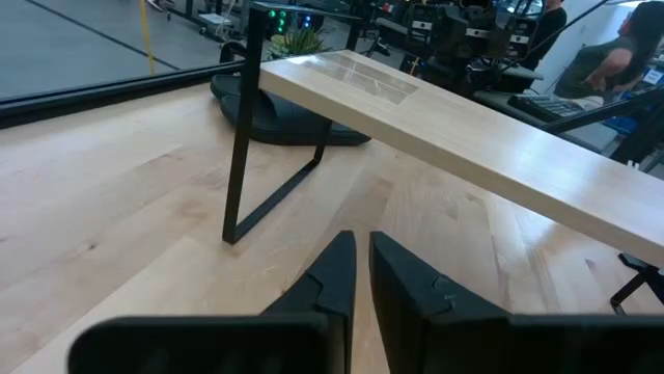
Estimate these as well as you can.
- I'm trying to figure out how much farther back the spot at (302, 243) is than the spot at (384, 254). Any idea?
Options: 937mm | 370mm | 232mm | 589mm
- 232mm
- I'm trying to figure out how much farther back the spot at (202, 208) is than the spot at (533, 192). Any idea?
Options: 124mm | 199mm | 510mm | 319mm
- 124mm
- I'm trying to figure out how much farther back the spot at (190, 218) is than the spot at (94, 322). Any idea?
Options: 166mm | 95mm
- 95mm
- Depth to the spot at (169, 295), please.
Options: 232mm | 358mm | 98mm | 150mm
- 232mm
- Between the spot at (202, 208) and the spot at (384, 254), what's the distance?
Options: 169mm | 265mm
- 265mm
